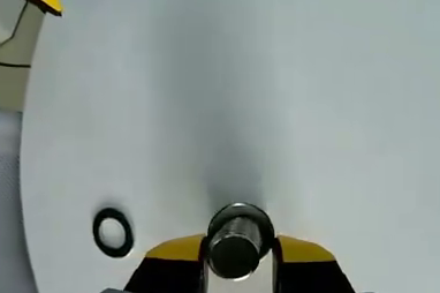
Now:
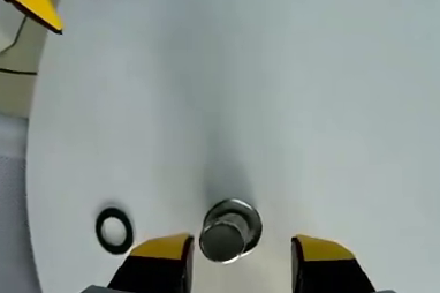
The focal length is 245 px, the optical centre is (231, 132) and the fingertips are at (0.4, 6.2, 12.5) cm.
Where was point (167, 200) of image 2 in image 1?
[168, 200]
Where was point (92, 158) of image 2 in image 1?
[88, 154]
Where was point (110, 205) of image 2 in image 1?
[107, 205]
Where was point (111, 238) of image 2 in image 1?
[109, 240]
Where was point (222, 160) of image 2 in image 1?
[227, 158]
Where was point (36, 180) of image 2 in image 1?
[30, 176]
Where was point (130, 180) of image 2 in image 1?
[129, 178]
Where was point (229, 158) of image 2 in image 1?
[235, 156]
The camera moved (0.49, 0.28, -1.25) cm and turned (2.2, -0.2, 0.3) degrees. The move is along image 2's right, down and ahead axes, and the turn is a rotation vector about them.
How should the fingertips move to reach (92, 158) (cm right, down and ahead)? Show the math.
In image 1: (88, 154)
Lens distortion: too large to triangulate
Depth ≈ 17.7 cm
Right of the camera ≈ -11.3 cm
Down from the camera ≈ 2.2 cm
From the fingertips = (right, down, depth) - fingertips = (-11.3, 2.2, 17.7) - (0.4, 6.2, 12.5) = (-11.7, -4.0, 5.2) cm
Between the fingers? no
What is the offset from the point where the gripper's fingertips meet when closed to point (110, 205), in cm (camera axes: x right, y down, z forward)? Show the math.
In image 1: (107, 205)
Lens distortion: significant, but it mostly cancels in the depth
With the camera's turn undone = (107, 205) rotated by (-2.2, 0.2, -0.3) degrees = (107, 216)
Parallax in y = 216 - 205 = 11 px
Pixels from centre = 216 - 132 = 84 px
Depth = (focal length × move down - pixels from centre × move ahead) / parallax = (245 × 0.28 - 84 × (-1.25)) / 11 = (68.6 - (-105)) / 11 = 173.6 / 11 = 15.8 cm
Right of the camera ≈ -8.9 cm
Down from the camera ≈ 5.4 cm
From the fingertips = (right, down, depth) - fingertips = (-8.9, 5.4, 15.8) - (0.4, 6.2, 12.5) = (-9.3, -0.8, 3.3) cm
Between the fingers? no
